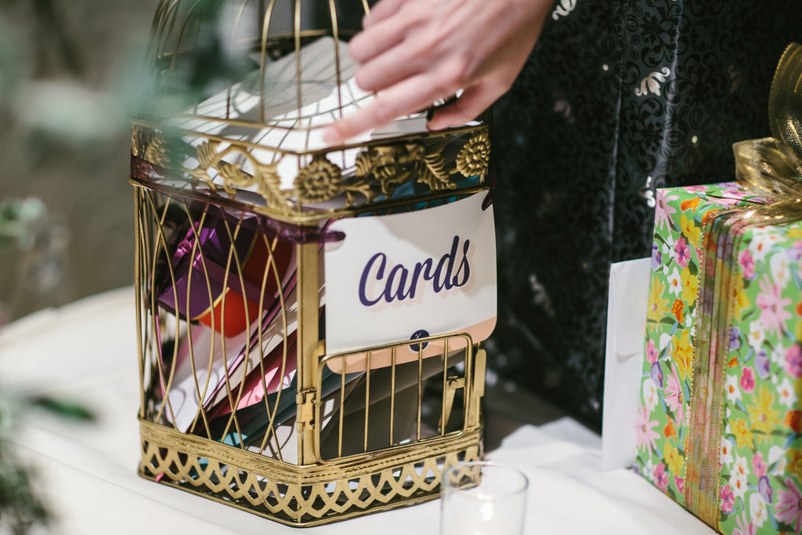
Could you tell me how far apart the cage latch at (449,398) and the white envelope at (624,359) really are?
15.4 cm.
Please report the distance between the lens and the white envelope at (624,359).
91.1 cm.
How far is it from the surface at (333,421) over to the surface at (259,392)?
6.3 cm.
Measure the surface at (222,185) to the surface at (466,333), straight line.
21.9 cm.
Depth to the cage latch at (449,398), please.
87.4 cm.
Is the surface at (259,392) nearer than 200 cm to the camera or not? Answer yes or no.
Yes.
